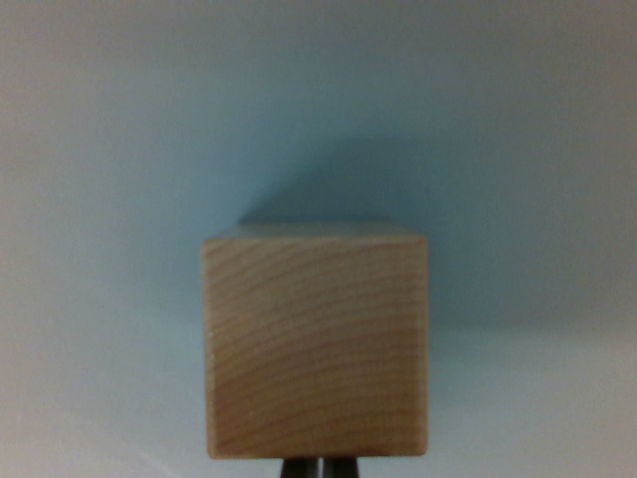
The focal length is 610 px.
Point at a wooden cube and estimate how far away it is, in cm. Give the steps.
Position in the image: (315, 308)
Edge pixels: (205, 341), (426, 339)
Apparent size = sqrt((426 - 205)**2 + (341 - 339)**2) = 221 px
True size ~ 4.1 cm
Depth = focal length * true size / apparent size = 610 * 4.1 / 221 = 11.3 cm
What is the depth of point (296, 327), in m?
0.112
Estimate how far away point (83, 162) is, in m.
0.155
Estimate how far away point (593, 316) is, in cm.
16.1
